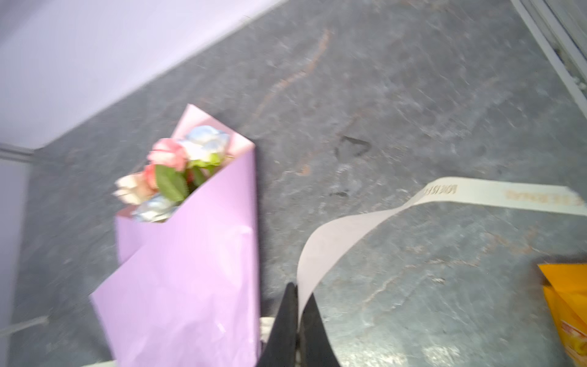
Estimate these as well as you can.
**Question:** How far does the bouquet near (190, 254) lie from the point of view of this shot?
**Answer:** Approximately 297 mm.

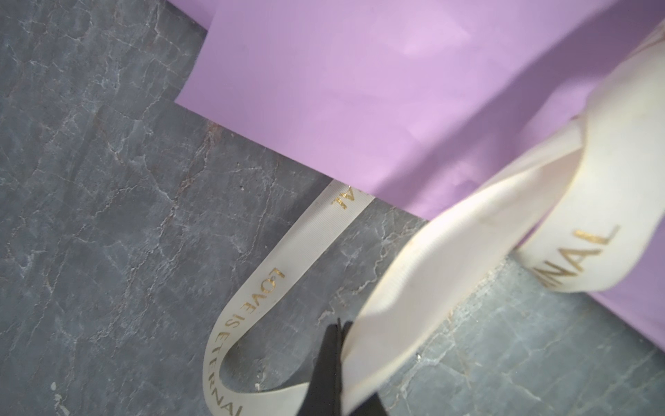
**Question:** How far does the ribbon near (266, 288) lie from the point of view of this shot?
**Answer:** Approximately 153 mm.

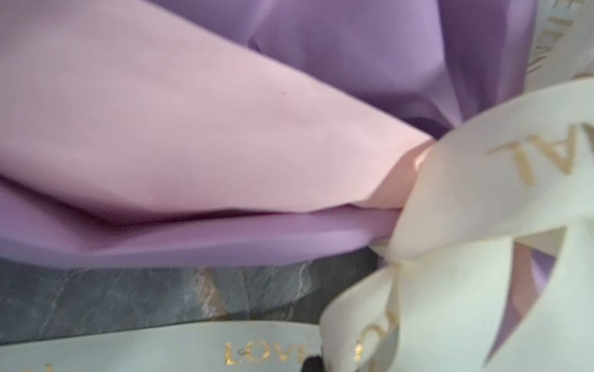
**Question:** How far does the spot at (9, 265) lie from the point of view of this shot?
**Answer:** Approximately 137 mm.

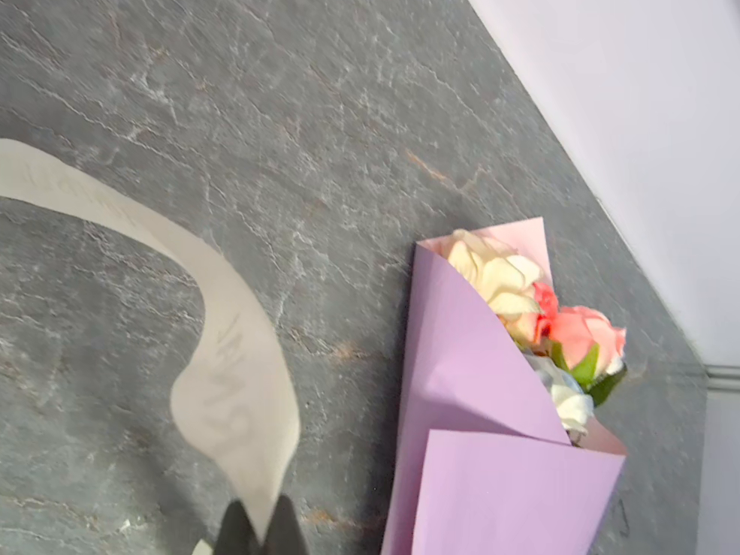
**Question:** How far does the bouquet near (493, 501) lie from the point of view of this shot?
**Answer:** Approximately 384 mm.

